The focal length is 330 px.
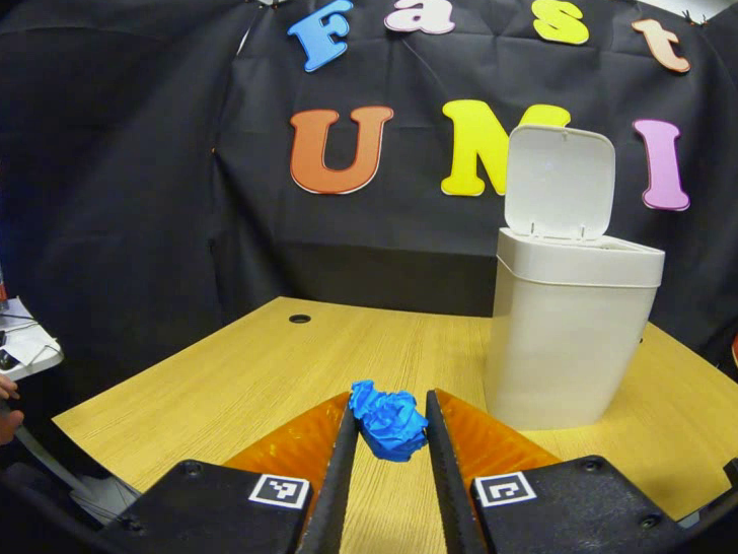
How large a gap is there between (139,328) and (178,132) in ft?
2.006

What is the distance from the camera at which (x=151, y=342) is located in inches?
29.04

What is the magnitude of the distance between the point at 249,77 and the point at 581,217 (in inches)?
39.10

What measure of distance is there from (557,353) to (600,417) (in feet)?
0.544

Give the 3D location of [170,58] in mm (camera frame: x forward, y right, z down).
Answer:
(584, -594, -691)

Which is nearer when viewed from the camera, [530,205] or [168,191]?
[530,205]

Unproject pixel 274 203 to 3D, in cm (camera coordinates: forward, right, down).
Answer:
(81.5, -25.4, -21.8)

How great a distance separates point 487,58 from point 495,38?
0.325ft

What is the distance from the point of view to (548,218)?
0.417 meters

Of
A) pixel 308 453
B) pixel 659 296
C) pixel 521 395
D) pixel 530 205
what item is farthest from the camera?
pixel 659 296

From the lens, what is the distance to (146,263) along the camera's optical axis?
0.708 m

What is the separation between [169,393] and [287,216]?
0.577 metres

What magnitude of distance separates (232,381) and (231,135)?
0.762m

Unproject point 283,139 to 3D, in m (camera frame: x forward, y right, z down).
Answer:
(0.793, -0.242, -0.422)

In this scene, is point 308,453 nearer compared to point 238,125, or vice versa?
point 308,453

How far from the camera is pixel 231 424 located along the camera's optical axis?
346 mm

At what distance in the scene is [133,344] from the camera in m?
0.687

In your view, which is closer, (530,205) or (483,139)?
(530,205)

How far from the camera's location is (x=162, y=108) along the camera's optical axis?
63.5 centimetres

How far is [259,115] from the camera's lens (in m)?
0.790

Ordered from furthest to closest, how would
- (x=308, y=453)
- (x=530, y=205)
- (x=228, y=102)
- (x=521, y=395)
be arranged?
(x=228, y=102) > (x=530, y=205) > (x=521, y=395) > (x=308, y=453)

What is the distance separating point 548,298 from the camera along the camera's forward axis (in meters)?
0.283

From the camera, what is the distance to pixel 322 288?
845 mm
